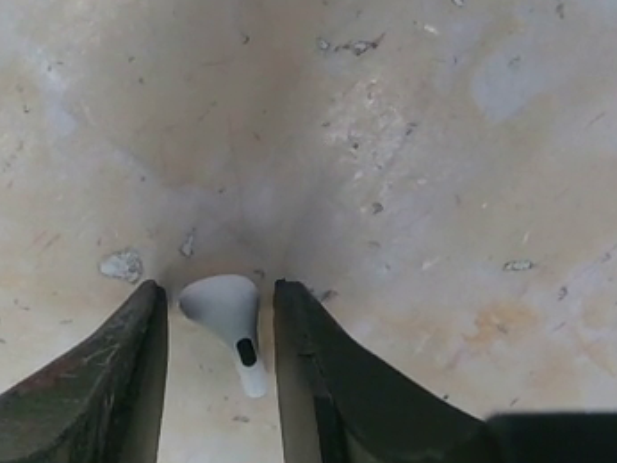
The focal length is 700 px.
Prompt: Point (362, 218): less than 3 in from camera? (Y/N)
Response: N

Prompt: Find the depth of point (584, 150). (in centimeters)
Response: 14.7 cm

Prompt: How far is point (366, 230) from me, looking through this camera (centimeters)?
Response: 14.9 cm

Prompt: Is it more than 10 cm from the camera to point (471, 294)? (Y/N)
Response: Y

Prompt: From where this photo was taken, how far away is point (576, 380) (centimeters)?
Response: 17.3 cm

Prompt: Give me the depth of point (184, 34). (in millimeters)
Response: 127 mm

